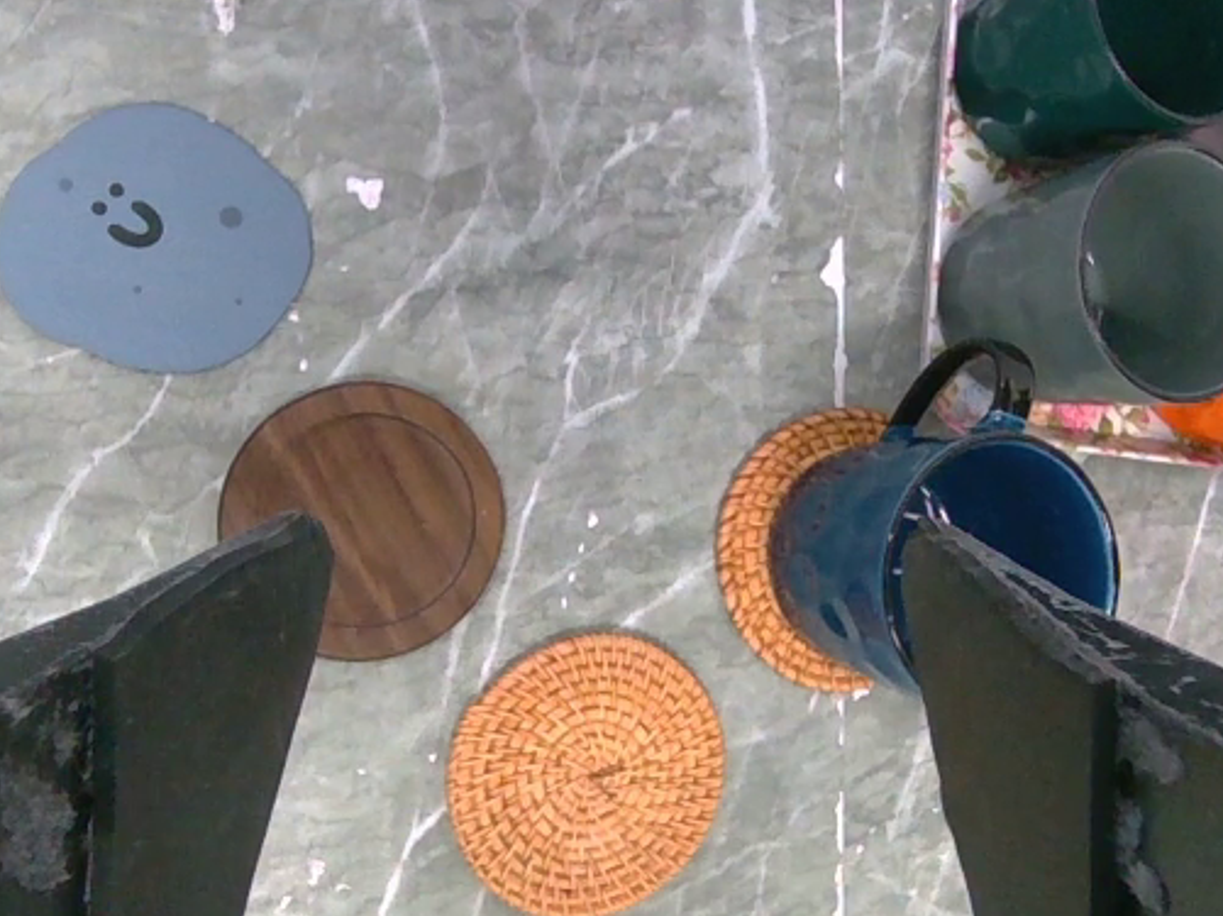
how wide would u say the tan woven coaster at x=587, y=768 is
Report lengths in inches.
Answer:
About 3.9 in.
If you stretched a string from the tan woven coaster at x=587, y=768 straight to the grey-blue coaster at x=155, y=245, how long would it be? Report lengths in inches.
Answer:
It's about 8.8 in.
